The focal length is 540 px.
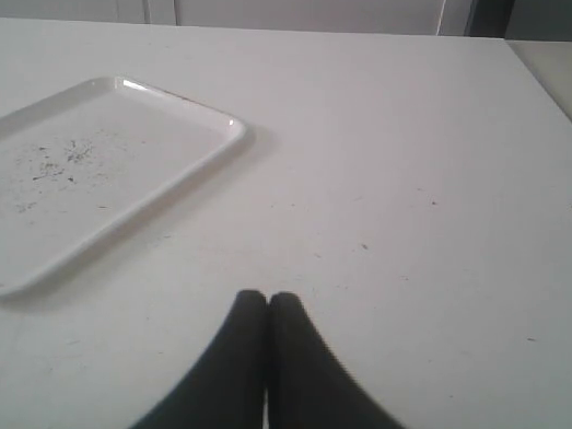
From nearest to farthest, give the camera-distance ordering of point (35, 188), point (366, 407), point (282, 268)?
point (366, 407)
point (282, 268)
point (35, 188)

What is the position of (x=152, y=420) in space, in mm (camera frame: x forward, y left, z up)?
(70, 17, -26)

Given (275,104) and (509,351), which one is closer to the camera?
(509,351)

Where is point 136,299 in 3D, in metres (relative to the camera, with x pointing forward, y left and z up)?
(0.326, 0.090, -0.051)

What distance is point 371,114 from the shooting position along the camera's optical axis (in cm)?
52.2

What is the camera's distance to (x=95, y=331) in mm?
306

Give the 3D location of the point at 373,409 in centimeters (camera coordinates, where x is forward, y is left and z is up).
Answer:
(7.7, -1.2, -2.7)

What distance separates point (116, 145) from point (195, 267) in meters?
0.17

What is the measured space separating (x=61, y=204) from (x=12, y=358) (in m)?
0.13

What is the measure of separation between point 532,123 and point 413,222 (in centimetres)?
21.1

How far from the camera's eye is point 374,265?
1.178 ft

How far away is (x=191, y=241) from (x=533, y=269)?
227 millimetres

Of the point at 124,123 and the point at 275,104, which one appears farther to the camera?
the point at 275,104

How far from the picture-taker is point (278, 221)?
1.274ft

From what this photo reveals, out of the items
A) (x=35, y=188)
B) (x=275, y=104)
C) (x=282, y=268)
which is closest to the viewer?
(x=282, y=268)

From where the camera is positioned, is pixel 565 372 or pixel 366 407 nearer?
pixel 366 407

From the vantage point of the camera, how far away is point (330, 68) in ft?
1.98

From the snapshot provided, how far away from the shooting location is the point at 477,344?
1.031 ft

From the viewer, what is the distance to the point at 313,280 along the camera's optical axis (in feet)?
1.13

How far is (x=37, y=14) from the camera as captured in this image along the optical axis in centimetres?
112.2

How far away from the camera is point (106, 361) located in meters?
0.29

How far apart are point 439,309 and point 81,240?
0.23 meters

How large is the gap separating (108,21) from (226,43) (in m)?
0.60
